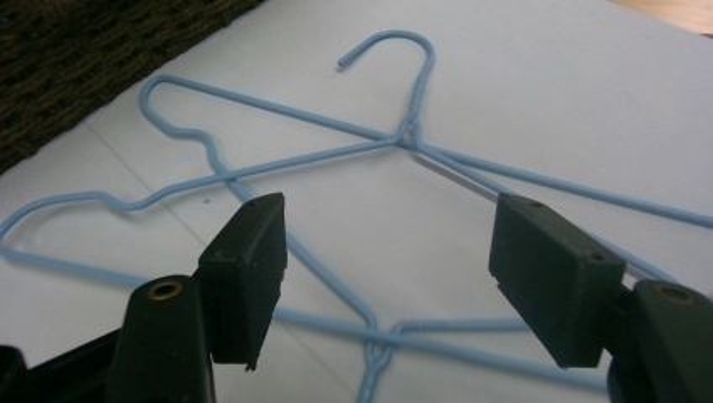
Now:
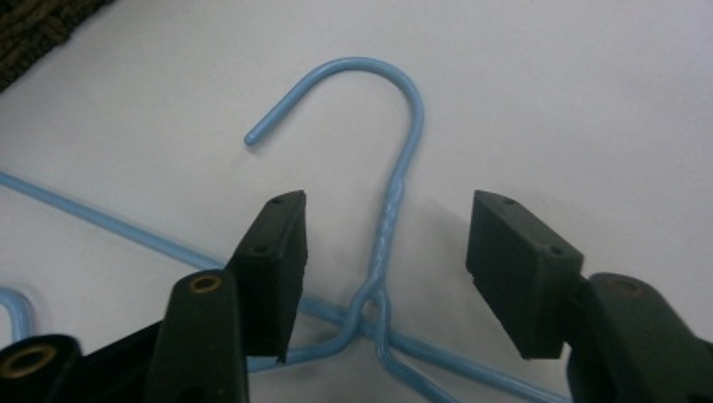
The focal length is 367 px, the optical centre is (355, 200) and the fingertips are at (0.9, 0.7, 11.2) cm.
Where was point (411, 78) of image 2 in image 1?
[427, 39]
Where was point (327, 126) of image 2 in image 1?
[382, 61]
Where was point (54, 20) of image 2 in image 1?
[229, 11]
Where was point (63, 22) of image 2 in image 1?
[231, 13]
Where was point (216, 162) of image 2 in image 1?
[318, 76]
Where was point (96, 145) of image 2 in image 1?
[247, 70]
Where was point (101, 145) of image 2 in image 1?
[250, 70]
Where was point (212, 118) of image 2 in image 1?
[315, 57]
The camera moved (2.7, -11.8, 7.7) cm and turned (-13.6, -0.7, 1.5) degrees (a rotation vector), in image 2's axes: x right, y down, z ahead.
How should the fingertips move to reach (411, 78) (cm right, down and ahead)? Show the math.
In image 1: (427, 39)
Lens distortion: small
Without the rotation = (427, 39) rotated by (13.6, 0.7, -1.5) degrees = (437, -82)
Parallax in y = -82 - 78 = -160 px
Pixels from centre = -82 - 200 = -282 px
Depth = (focal length * move down - pixels from centre * move ahead) / parallax = (367 * (-11.8) - (-282) * 7.7) / (-160) = (-4330.6 - (-2171.4)) / (-160) = -2159.2 / (-160) = 13.5 cm
Right of the camera = (x - centre x) * depth / focal length = (411 - 355) * 13.5 / 367 = 2.1 cm
Down from the camera = (y - centre y) * depth / focal length = (78 - 200) * 13.5 / 367 = -4.5 cm
From the fingertips = (right, down, depth) - fingertips = (2.1, -4.5, 13.5) - (0.9, 0.7, 11.2) = (1.2, -5.2, 2.3) cm
Between the fingers? no
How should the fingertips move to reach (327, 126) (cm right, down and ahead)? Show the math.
In image 1: (382, 61)
Lens distortion: small
Without the rotation = (382, 61) rotated by (13.6, 0.7, -1.5) degrees = (385, -52)
Parallax in y = -52 - 126 = -178 px
Pixels from centre = -52 - 200 = -252 px
Depth = (focal length * move down - pixels from centre * move ahead) / parallax = (367 * (-11.8) - (-252) * 7.7) / (-178) = (-4330.6 - (-1940.4)) / (-178) = -2390.2 / (-178) = 13.4 cm
Right of the camera = (x - centre x) * depth / focal length = (327 - 355) * 13.4 / 367 = -1.0 cm
Down from the camera = (y - centre y) * depth / focal length = (126 - 200) * 13.4 / 367 = -2.7 cm
From the fingertips = (right, down, depth) - fingertips = (-1.0, -2.7, 13.4) - (0.9, 0.7, 11.2) = (-1.9, -3.4, 2.2) cm
Between the fingers? no
